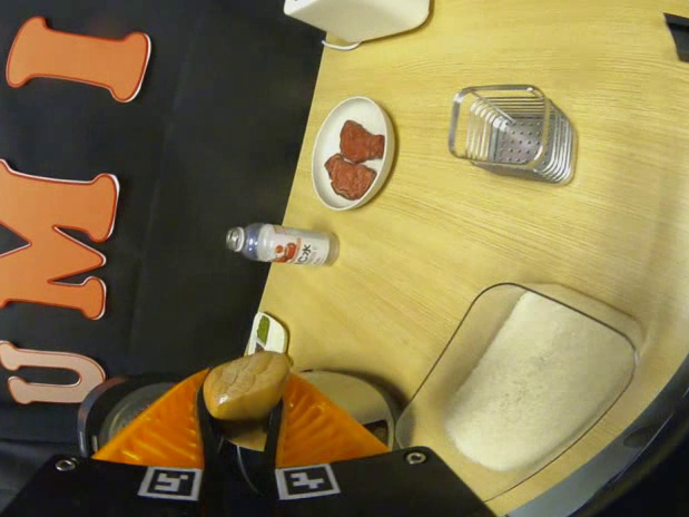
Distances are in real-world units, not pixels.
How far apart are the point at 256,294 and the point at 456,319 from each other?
1.831ft

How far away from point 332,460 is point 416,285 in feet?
1.278

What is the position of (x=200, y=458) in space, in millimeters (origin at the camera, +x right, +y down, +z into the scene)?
(-33, 65, 79)

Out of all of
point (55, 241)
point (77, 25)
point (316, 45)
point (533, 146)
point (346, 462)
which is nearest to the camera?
point (346, 462)

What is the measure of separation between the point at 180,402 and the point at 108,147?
0.618 metres

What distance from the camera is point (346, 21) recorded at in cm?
40.9

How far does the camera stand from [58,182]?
479 mm

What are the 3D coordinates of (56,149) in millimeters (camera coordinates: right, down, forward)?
(-509, -215, 454)

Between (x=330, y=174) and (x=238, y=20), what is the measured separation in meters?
0.398

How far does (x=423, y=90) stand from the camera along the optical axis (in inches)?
17.35

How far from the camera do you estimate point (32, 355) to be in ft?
1.933

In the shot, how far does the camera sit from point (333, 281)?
616mm

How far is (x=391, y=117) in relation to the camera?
500 mm

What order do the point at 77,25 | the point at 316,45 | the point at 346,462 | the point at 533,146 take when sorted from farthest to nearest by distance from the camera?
the point at 316,45
the point at 77,25
the point at 533,146
the point at 346,462

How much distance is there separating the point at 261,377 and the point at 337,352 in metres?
0.490

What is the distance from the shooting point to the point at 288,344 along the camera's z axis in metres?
0.725

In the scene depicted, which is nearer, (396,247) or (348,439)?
(348,439)

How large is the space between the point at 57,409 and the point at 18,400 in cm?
12.6

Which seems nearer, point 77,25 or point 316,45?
point 77,25

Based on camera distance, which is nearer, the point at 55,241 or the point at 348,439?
the point at 348,439

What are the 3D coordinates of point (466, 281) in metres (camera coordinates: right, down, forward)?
(0.145, 0.033, 0.400)

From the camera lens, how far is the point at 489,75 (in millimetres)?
346

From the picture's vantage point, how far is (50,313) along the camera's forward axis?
575mm
